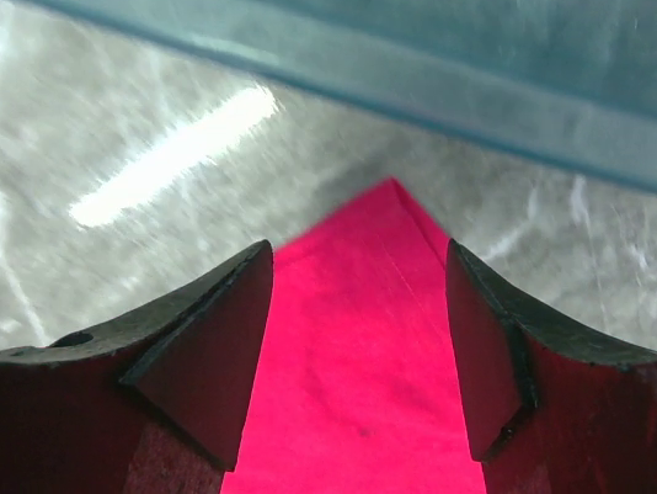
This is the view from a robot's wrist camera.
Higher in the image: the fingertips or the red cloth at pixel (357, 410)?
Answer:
The fingertips are higher in the image.
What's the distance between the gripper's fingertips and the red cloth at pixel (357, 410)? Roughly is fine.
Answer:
I'd put it at 9 centimetres.
